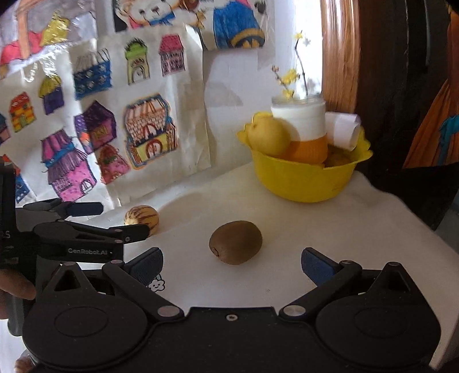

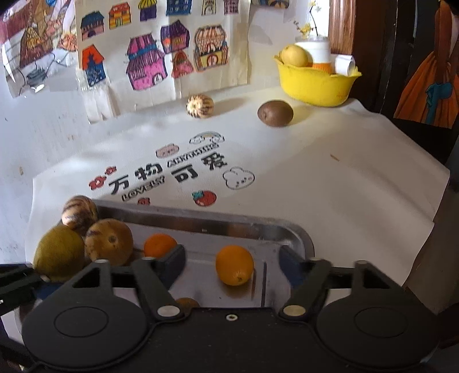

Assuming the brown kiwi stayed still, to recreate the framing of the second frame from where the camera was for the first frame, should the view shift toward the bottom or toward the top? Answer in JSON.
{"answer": "toward the bottom"}
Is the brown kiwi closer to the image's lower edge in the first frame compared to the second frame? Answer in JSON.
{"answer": "yes"}
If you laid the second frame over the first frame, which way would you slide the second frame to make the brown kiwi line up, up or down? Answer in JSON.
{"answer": "down"}
